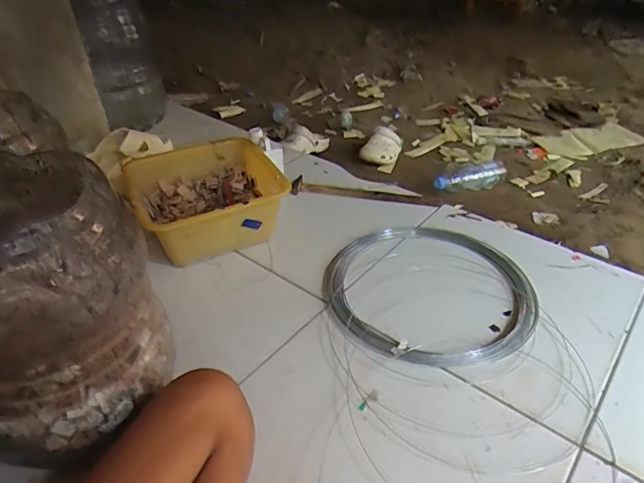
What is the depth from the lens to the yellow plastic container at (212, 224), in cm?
92.2
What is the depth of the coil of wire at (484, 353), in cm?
79.9
